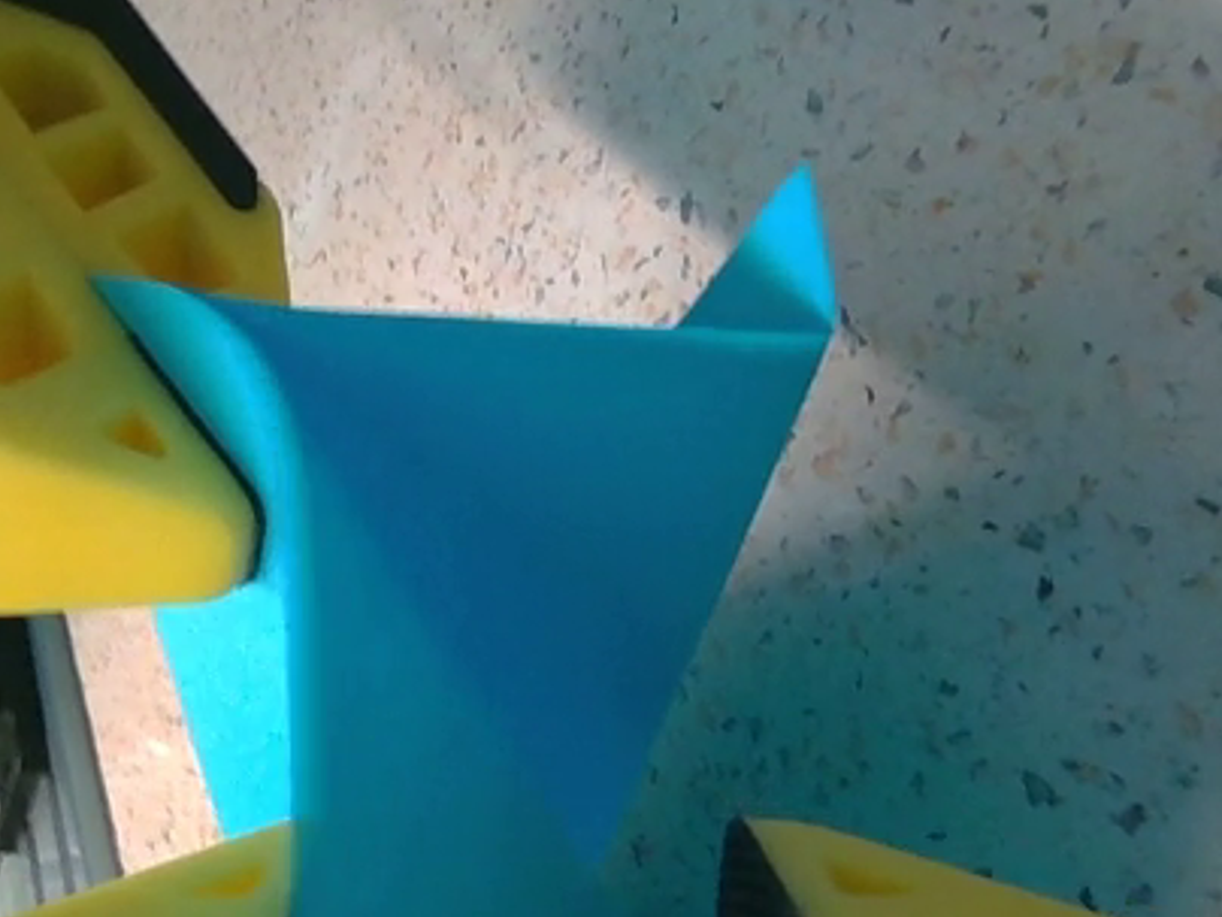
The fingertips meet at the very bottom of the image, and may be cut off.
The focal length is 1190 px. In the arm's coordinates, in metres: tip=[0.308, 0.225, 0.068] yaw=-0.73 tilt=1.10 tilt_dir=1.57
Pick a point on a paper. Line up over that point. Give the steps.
Paper: at (509, 503)
Going straight down, the gripper lands at: (542, 879)
Error right in the picture: about 0.000 m
Error up in the picture: about 0.030 m
Picture right, in the arm's axes = (cos(yaw), sin(yaw)) = (cos(-0.73), sin(-0.73)) = (0.745, -0.667)
Picture up, in the arm's axes = (-sin(yaw), cos(yaw)) = (0.667, 0.745)
Move = error right * picture right + error up * picture up = 0.000 * (0.745, -0.667) + 0.030 * (0.667, 0.745) = (0.020, 0.022) m
New position = tip + move = (0.308, 0.225) + (0.020, 0.022) = (0.328, 0.247) m
Distance to move = sqrt(0.020^2 + 0.022^2) = 0.030 m
Lined up already (within 0.02 m)? 0.030 >= 0.02, so no
